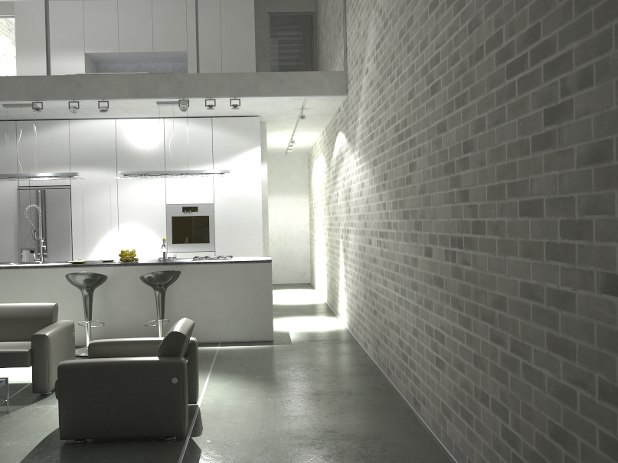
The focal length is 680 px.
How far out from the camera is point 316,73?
27.8 ft

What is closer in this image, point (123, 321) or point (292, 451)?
point (292, 451)

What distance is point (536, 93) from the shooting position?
2.77 metres

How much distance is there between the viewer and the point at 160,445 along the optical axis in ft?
14.3

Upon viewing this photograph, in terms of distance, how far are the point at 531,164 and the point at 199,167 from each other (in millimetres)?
7513

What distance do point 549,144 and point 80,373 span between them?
3.22 meters

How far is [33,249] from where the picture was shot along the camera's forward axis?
9683 mm

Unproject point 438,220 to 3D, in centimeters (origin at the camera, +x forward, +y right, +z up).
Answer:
(432, 82, 7)

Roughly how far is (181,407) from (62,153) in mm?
6410

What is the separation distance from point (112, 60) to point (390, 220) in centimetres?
843

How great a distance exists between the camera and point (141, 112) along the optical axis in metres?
9.36

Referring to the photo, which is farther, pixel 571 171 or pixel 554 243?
pixel 554 243

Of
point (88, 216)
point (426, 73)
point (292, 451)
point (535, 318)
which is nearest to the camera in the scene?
point (535, 318)

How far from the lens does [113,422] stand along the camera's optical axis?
439 cm

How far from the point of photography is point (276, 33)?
12923 mm

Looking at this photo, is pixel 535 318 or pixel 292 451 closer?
pixel 535 318

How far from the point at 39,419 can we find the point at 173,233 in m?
5.09

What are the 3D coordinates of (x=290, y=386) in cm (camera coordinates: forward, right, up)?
(590, -16, -135)

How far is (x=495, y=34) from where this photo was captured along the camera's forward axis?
3234mm

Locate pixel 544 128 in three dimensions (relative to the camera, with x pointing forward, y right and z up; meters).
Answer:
(2.71, 0.92, 0.41)

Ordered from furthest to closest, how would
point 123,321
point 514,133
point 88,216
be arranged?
point 88,216 → point 123,321 → point 514,133

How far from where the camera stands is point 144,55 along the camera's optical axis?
39.8 feet

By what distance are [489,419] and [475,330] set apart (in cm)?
46
